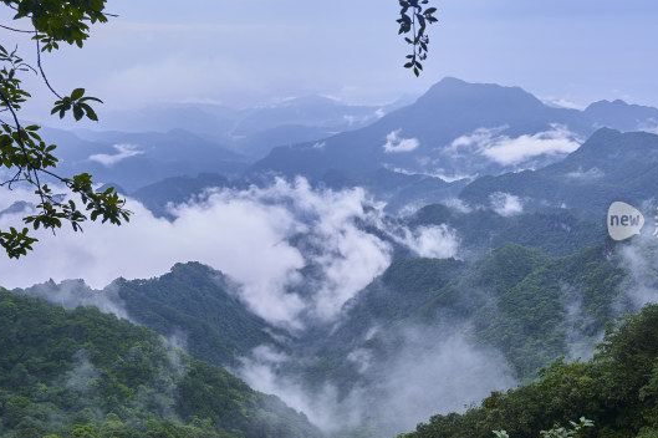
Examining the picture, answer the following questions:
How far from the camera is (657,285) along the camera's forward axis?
2624 inches

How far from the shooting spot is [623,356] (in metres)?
13.5

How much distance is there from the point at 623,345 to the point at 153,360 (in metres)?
74.9

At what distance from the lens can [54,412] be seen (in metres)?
62.4

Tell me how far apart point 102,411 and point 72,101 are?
73221mm

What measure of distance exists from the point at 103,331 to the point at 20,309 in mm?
11447

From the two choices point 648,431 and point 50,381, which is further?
point 50,381

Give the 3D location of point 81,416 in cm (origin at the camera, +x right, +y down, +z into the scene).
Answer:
(-2938, 2385, 6306)

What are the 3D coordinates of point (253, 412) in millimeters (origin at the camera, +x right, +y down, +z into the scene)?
(-11730, 31335, 81093)

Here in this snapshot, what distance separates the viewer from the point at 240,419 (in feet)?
257

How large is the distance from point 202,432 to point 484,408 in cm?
5679

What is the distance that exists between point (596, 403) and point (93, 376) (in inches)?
2851

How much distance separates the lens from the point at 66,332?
7677 centimetres

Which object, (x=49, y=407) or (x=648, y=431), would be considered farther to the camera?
(x=49, y=407)

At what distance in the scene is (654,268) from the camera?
229 feet

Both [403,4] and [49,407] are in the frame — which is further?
[49,407]

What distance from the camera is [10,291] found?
8396 centimetres

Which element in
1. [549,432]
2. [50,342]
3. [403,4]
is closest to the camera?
[403,4]

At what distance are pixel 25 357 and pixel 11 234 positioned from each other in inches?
3103

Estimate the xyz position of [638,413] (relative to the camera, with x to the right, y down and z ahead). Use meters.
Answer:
(8.10, 5.08, 11.84)

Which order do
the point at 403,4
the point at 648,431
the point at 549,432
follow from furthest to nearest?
the point at 648,431, the point at 549,432, the point at 403,4

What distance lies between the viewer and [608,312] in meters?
71.2

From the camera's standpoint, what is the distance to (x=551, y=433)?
12.5 feet
